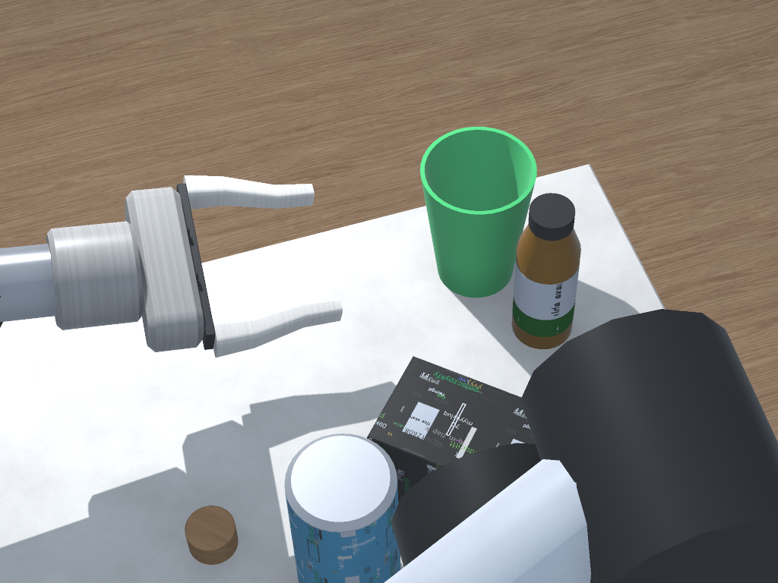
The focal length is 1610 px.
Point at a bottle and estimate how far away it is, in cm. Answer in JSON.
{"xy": [546, 273], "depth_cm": 106.7}
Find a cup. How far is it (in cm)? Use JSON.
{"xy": [477, 184], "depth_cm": 115.5}
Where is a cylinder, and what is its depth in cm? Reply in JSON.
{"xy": [211, 534], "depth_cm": 103.0}
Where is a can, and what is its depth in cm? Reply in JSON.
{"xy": [343, 511], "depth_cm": 92.4}
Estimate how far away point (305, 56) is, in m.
2.454
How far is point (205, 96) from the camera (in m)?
2.409
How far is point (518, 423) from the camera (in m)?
1.008
